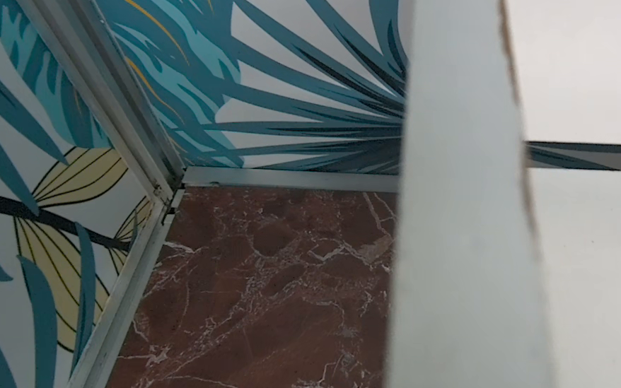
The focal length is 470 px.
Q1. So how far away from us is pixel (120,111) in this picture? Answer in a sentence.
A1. From where the picture was taken, pixel (120,111) is about 47.8 cm away.

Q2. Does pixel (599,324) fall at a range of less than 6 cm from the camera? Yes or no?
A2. no

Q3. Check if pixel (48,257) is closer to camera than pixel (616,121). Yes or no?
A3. no

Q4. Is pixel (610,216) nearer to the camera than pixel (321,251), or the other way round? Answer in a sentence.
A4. Of pixel (321,251) and pixel (610,216), the one in front from the camera's view is pixel (610,216).

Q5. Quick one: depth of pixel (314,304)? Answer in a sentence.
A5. Pixel (314,304) appears at a camera distance of 43.0 cm.

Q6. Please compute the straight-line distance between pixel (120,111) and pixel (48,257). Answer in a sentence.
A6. Going straight from pixel (120,111) to pixel (48,257) covers 12.6 cm.

